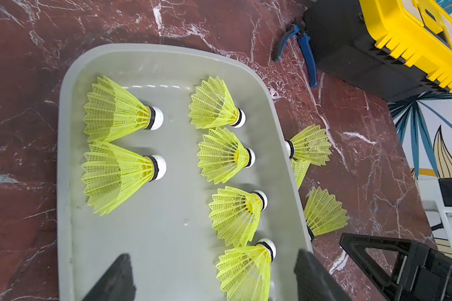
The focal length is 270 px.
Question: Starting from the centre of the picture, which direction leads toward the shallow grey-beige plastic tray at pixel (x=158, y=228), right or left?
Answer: Left.

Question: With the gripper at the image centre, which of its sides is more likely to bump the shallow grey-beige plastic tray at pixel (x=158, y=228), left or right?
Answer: Left.

